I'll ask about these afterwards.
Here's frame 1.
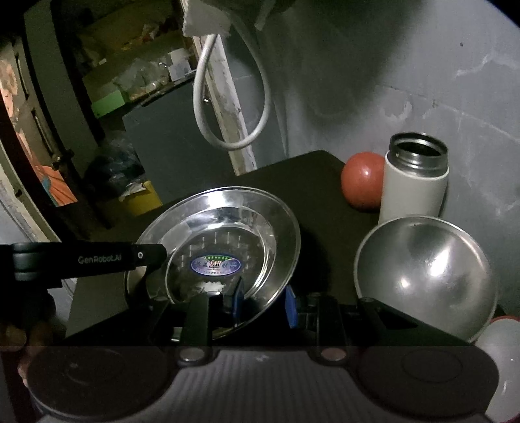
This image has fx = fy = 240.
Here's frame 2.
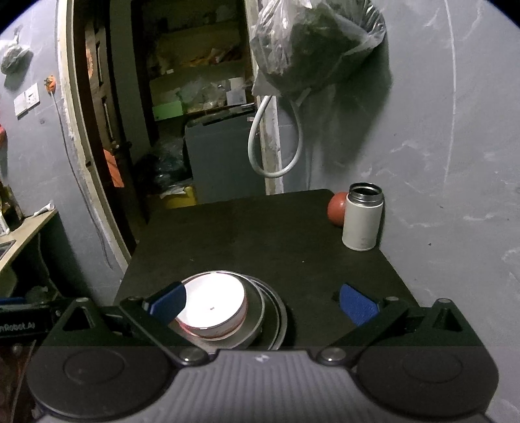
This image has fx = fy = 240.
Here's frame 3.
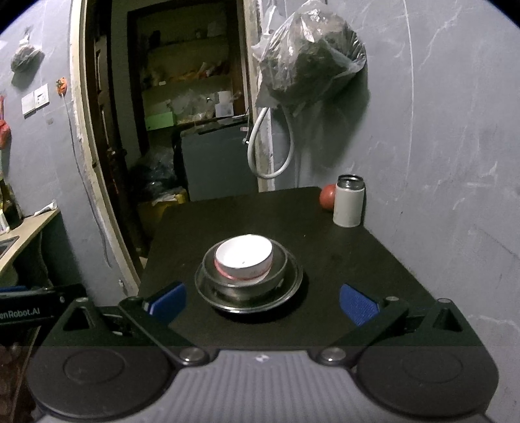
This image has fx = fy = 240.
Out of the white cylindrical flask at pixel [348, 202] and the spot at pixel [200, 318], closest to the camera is the spot at pixel [200, 318].
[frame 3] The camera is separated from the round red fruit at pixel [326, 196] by 57 centimetres.
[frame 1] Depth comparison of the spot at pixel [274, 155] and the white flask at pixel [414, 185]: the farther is the spot at pixel [274, 155].
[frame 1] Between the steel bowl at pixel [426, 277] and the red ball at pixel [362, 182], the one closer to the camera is the steel bowl.
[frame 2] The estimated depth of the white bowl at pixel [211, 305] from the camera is 25 centimetres.
